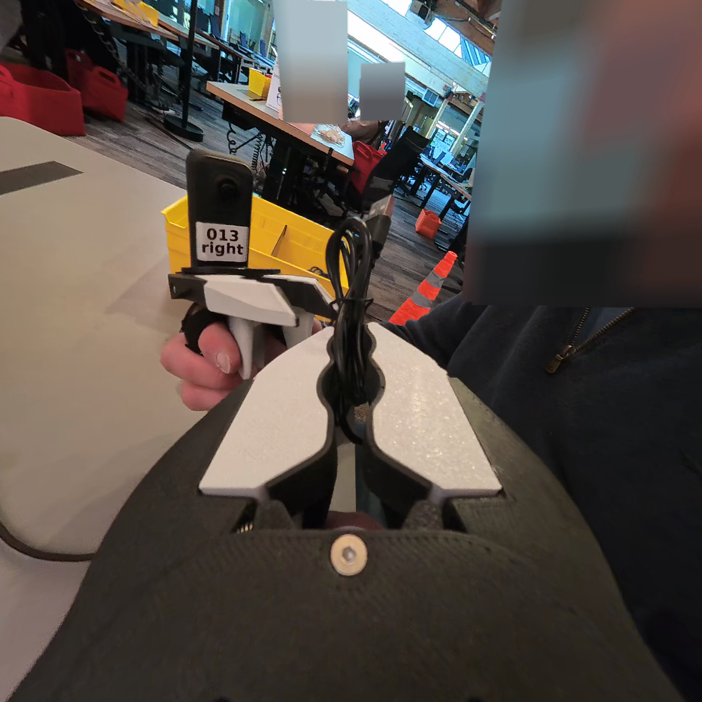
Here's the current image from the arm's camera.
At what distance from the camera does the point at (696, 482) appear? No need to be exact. 0.18 m
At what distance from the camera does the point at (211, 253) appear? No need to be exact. 0.24 m
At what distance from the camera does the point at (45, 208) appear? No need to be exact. 0.45 m
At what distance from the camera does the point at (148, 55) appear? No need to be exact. 3.11 m
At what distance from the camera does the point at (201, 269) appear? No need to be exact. 0.20 m
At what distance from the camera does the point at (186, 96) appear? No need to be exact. 2.98 m
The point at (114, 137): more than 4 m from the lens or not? no
